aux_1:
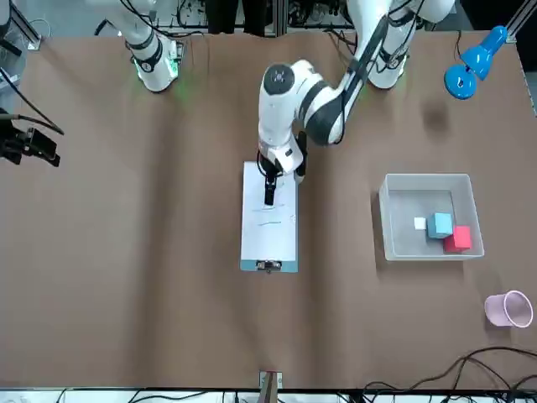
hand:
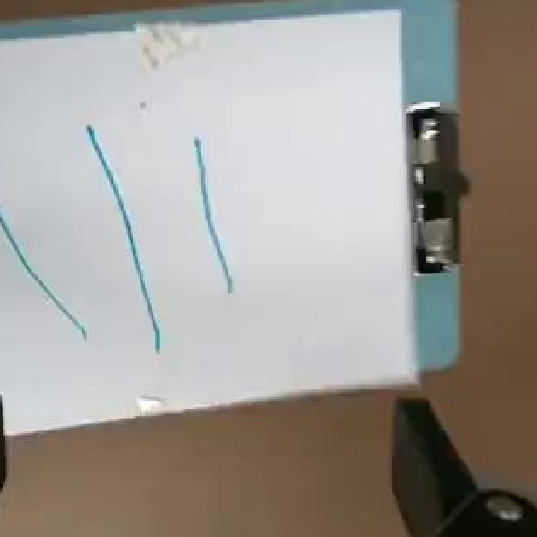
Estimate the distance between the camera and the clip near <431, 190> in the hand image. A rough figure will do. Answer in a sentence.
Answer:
The depth of the clip near <431, 190> in the hand image is 0.38 m.
